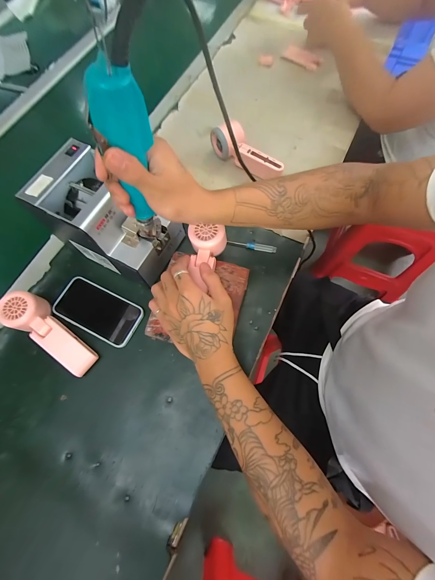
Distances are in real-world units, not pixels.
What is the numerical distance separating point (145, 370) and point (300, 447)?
24.3cm

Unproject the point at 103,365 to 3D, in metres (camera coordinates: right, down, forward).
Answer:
(-0.182, 0.121, 0.410)

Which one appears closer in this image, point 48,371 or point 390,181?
point 390,181

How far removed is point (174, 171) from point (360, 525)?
1.365 ft

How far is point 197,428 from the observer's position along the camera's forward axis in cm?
37.8

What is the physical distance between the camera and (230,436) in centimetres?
31.3

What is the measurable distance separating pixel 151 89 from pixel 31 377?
1734mm

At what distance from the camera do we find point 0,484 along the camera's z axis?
13.96 inches

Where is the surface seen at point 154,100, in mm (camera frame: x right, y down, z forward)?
(-384, -1153, 1563)

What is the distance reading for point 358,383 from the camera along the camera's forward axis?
35.7cm

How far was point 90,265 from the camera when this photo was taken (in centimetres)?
46.5

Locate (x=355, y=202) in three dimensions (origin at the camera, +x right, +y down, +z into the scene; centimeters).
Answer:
(18.7, -12.0, 35.0)

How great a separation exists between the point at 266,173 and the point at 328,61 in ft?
1.341

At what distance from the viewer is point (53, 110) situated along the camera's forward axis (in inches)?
33.38

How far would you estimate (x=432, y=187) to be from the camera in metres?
0.265

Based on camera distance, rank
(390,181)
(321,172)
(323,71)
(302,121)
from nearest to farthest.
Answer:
(390,181)
(321,172)
(302,121)
(323,71)

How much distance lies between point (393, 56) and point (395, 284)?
756 millimetres

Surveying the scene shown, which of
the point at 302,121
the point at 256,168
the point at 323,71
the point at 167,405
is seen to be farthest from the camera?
the point at 323,71

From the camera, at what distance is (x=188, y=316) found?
0.330 metres

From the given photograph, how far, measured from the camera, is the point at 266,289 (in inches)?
18.84

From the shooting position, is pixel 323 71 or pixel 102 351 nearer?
pixel 102 351

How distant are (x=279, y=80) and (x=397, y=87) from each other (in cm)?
27.5

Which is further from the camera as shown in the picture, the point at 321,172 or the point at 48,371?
the point at 48,371
